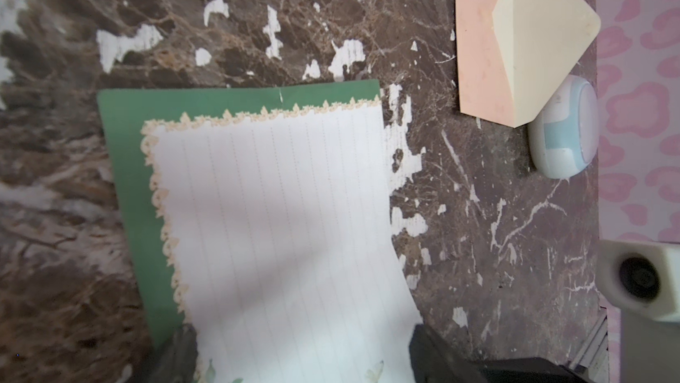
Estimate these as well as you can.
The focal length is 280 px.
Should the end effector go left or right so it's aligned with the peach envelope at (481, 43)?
right
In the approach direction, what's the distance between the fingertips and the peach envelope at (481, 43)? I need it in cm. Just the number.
18.7
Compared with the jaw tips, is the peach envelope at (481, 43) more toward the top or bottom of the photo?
top
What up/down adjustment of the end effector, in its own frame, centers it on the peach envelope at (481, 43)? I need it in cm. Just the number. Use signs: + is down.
-8.1
